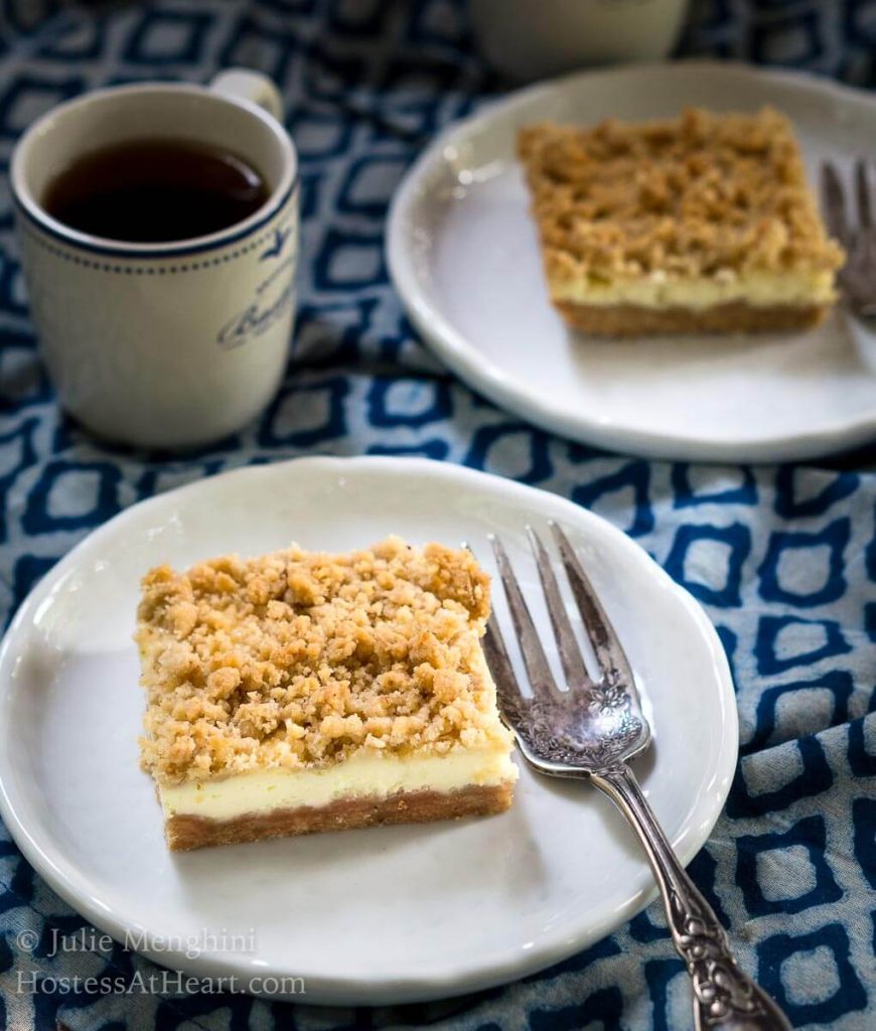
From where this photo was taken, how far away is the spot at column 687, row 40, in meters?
It's about 0.669 meters away.
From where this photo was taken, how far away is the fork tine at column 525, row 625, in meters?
It's about 0.456 meters away.
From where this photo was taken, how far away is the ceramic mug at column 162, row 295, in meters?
It's about 0.482 meters away.
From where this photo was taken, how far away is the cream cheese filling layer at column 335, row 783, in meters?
It's about 0.419 meters away.
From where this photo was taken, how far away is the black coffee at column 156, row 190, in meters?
It's about 0.511 meters away.
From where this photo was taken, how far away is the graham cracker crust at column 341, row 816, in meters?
It's about 0.425 meters away.
